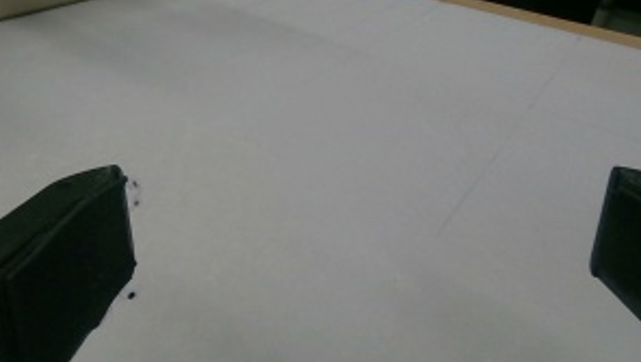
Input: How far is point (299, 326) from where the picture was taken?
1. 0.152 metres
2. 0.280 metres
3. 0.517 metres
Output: 1
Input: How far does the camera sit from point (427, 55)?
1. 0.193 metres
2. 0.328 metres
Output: 2
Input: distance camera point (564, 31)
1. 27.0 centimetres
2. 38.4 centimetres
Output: 2
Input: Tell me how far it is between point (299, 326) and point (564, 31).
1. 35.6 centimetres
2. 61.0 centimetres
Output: 1
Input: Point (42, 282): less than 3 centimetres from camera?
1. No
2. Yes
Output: 1
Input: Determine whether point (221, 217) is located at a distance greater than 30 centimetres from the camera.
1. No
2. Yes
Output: 1
